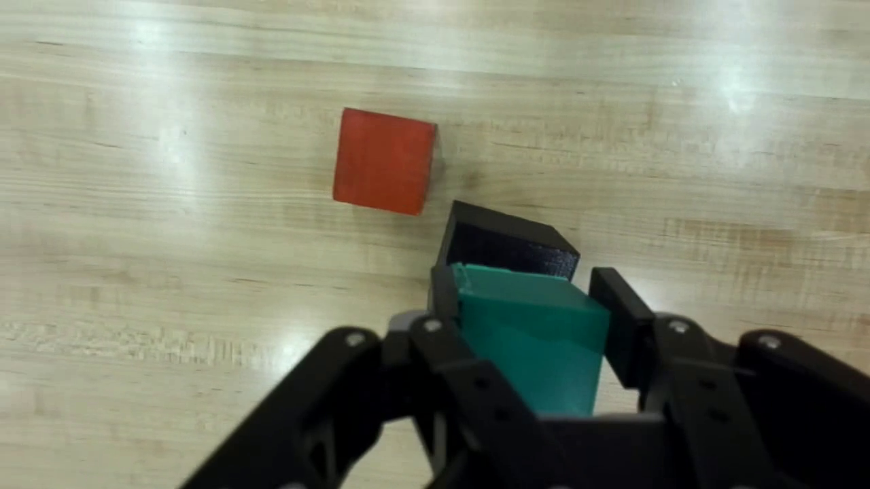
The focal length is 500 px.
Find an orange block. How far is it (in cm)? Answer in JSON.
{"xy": [385, 141], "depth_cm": 26.3}
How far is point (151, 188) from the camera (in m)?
0.328
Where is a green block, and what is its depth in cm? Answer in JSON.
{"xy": [533, 321], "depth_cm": 15.2}
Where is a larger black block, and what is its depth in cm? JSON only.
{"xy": [497, 240], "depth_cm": 25.4}
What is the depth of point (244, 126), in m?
0.315
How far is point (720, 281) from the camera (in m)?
0.324
